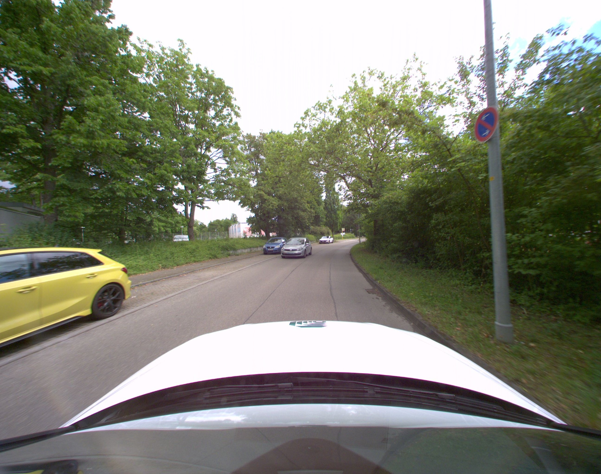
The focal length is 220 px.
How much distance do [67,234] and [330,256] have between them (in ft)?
46.4

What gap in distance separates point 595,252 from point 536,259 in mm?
1331

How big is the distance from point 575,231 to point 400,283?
3375mm

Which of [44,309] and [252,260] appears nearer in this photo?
[44,309]

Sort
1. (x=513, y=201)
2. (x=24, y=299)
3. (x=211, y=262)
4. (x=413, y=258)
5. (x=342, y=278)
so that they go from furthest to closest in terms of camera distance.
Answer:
1. (x=211, y=262)
2. (x=413, y=258)
3. (x=342, y=278)
4. (x=513, y=201)
5. (x=24, y=299)

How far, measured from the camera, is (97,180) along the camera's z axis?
34.4ft

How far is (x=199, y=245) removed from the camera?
15794 mm

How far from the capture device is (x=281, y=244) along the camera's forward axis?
19.6 m

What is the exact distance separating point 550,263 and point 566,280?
38 centimetres

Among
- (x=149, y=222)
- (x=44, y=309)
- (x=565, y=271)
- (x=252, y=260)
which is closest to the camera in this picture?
(x=44, y=309)

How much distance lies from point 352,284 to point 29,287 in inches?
268

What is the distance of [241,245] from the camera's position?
65.0ft

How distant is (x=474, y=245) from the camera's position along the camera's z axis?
6486 mm

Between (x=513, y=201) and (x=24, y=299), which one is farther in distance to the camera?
(x=513, y=201)

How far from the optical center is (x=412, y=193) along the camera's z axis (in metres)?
7.53

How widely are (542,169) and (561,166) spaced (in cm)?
45

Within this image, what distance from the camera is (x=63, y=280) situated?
3.60m

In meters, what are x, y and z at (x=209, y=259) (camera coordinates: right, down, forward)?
(-6.46, 1.57, 15.28)

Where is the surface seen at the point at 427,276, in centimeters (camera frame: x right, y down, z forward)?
(385, 127, 703)

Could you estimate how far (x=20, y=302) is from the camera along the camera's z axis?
9.97 feet

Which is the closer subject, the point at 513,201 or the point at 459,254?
the point at 513,201

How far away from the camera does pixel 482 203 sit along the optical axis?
5537 mm

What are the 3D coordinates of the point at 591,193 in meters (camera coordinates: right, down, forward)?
(4.06, -0.59, 3.19)
